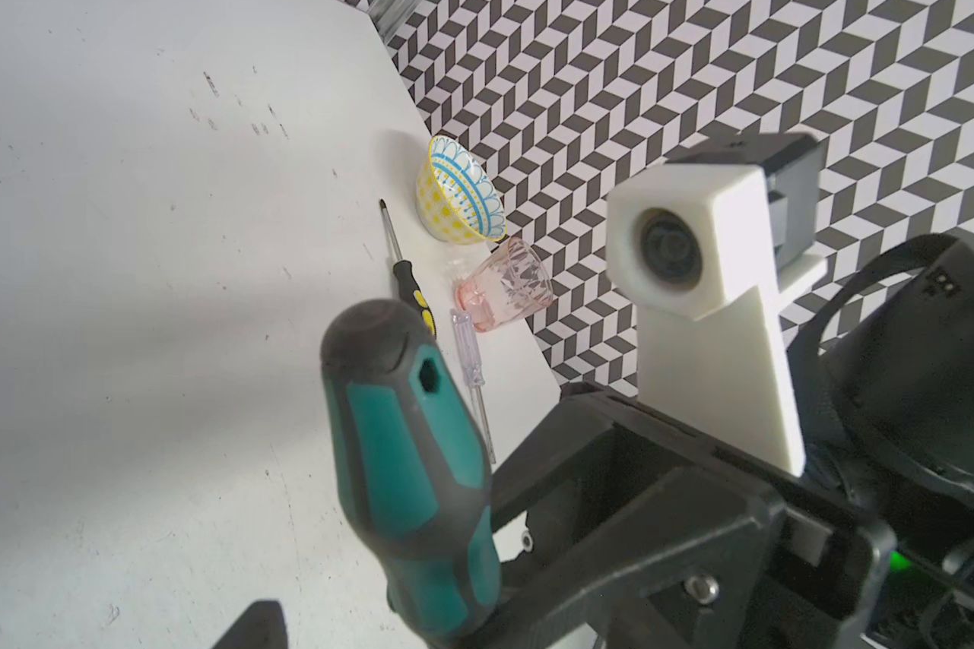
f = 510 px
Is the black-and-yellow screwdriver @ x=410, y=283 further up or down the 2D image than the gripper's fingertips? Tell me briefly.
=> The black-and-yellow screwdriver @ x=410, y=283 is further up in the 2D image.
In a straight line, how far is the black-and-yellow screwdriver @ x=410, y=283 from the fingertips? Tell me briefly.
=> The black-and-yellow screwdriver @ x=410, y=283 sits 38.0cm from the gripper's fingertips.
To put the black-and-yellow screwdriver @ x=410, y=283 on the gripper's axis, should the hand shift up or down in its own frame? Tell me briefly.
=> Shift down.
